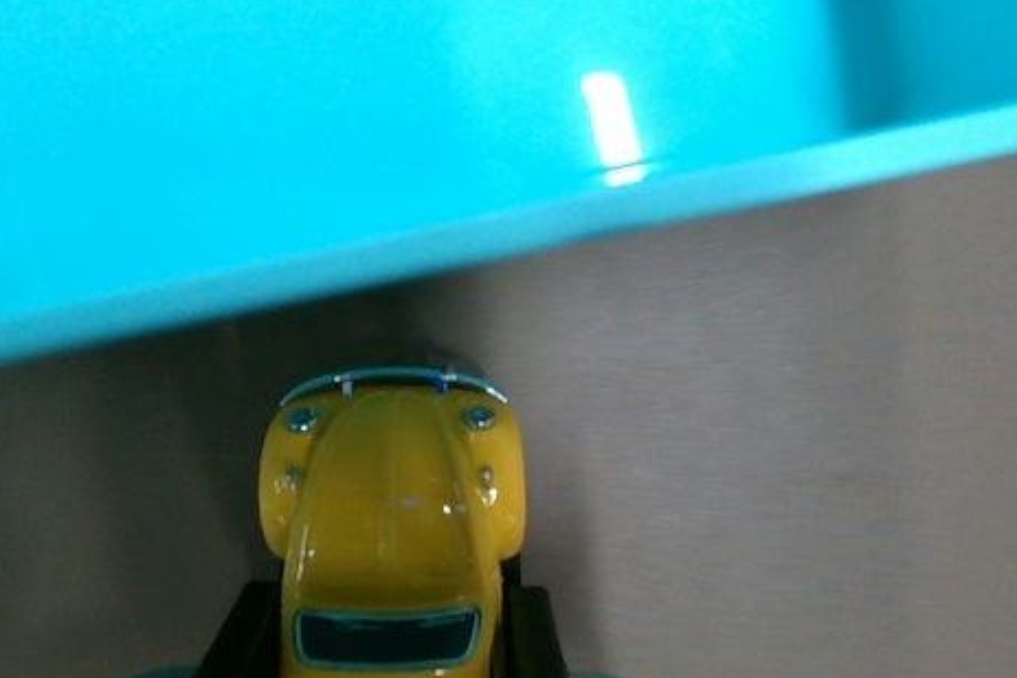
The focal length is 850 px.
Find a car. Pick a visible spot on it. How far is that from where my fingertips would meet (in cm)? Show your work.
Where the fingertips would meet: at (394, 633), depth ≈ 16.4 cm
Car: at (389, 488), depth ≈ 14.0 cm
Ahead = object depth - fingertip depth = 14.0 - 16.4 = -2.4 cm
Right of the fingertips ≈ 0.1 cm
Down from the fingertips ≈ -3.3 cm
Distance = √(ahead² + right² + down²) = √((-2.4)² + 0.1² + (-3.3)²) = 4.1 cm
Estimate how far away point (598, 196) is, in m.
0.142
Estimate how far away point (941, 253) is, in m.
0.173
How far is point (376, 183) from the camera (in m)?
0.167
